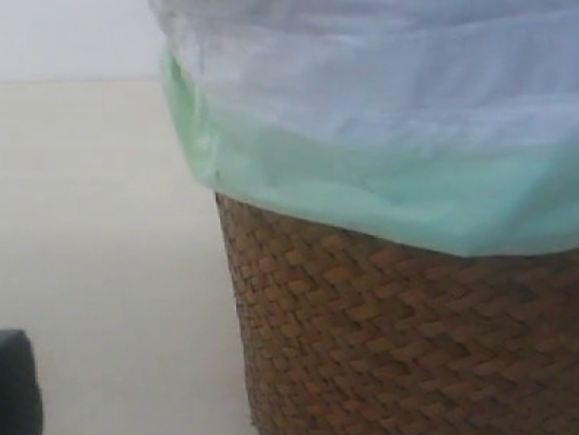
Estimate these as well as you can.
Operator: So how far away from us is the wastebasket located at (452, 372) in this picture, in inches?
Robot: Around 8.4 inches.
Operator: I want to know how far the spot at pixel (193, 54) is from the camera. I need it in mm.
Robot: Looks like 181 millimeters.
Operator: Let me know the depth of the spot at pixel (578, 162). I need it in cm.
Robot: 14.0 centimeters.
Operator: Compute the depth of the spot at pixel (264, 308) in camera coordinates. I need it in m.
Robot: Around 0.252 meters.
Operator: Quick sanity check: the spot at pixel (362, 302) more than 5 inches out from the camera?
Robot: Yes
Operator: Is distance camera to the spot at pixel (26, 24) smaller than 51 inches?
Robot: Yes
